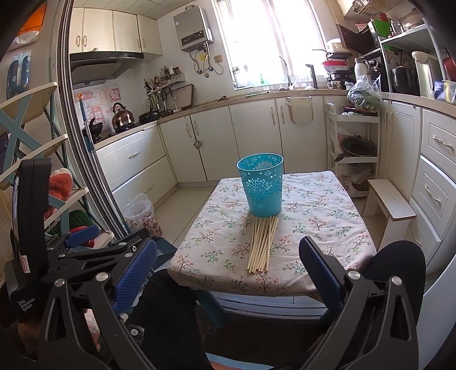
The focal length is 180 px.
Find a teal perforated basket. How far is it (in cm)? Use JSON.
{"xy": [260, 171], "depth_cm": 42.9}
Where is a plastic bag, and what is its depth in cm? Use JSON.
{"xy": [138, 215], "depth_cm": 103.0}
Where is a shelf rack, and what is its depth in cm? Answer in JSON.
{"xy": [335, 118], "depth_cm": 85.1}
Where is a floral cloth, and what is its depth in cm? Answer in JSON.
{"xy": [211, 258], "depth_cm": 40.5}
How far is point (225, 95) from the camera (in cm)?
169.2
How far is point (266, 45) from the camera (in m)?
1.333
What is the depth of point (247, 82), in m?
1.598
